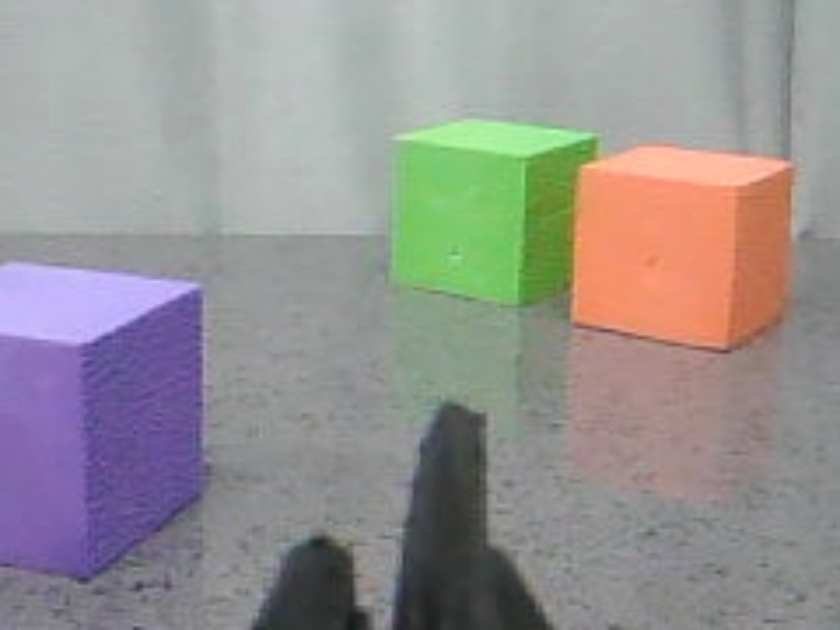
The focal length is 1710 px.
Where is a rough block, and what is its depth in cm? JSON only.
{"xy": [680, 229], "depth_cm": 60.9}
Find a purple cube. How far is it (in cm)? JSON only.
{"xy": [50, 379], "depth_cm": 40.7}
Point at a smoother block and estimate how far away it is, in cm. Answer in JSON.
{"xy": [488, 187], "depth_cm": 66.0}
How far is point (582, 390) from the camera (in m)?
0.57
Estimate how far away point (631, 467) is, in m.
0.50
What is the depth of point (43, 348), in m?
0.41
